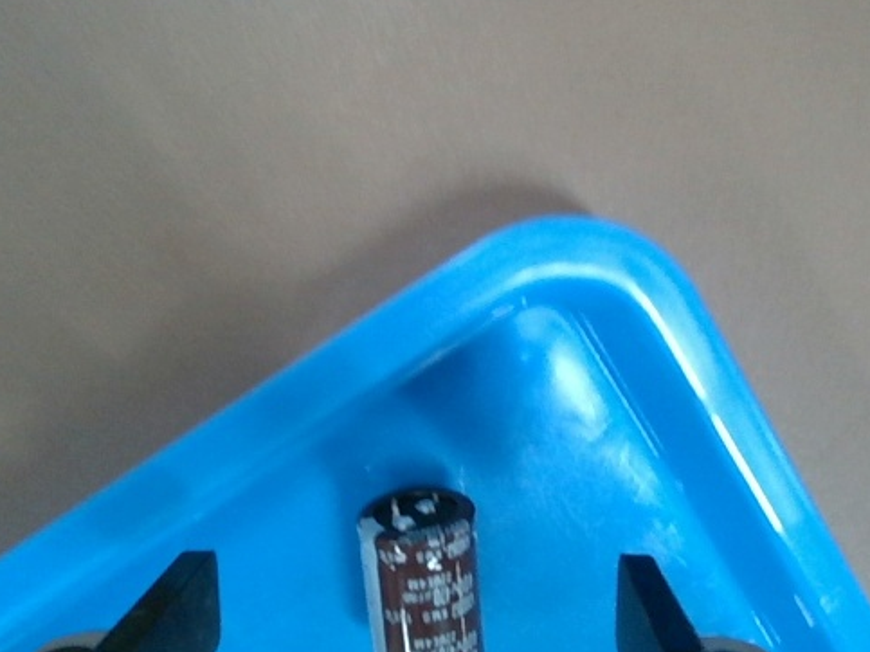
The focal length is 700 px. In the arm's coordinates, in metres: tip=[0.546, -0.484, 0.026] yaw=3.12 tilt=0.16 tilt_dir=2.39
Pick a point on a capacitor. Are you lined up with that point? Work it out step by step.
Capacitor: at (420, 597)
Where the gripper would land: (416, 583)
Error right in the image ≈ 0.000 m
Error up in the image ≈ -0.004 m
Image right, in the arm's axes = (cos(yaw), sin(yaw)) = (cos(3.12), sin(3.12)) = (-1.000, 0.022)
Image up, in the arm's axes = (-sin(yaw), cos(yaw)) = (-0.022, -1.000)
Move = error right · image right + error up · image up = 0.000 · (-1.000, 0.022) + (-0.004) · (-0.022, -1.000) = (0.000, 0.004) m
Goal = tip + move = (0.546, -0.484) + (0.000, 0.004) = (0.546, -0.480) m
Length of the move = √(0.000² + 0.004²) = 0.004 m
Lined up (within 0.02 m)? 0.004 < 0.02, so yes
